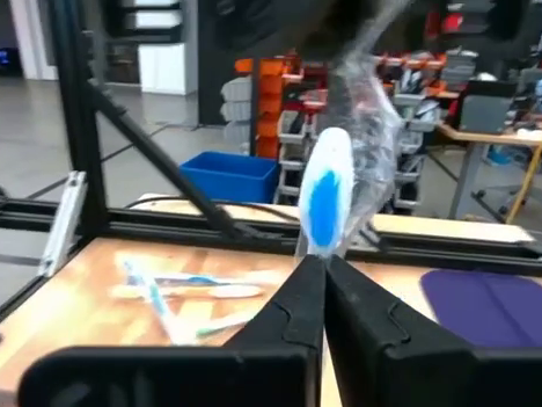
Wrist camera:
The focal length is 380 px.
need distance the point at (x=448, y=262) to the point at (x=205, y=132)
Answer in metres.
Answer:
Approximately 3.910 m
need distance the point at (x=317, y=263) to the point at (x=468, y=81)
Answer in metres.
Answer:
Approximately 2.124 m
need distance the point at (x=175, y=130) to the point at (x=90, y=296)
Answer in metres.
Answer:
Approximately 4.015 m
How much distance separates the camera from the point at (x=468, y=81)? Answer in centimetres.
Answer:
Approximately 186.0 cm
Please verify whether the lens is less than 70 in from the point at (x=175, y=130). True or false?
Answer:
False
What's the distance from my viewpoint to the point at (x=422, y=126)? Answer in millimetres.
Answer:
Approximately 1977 mm
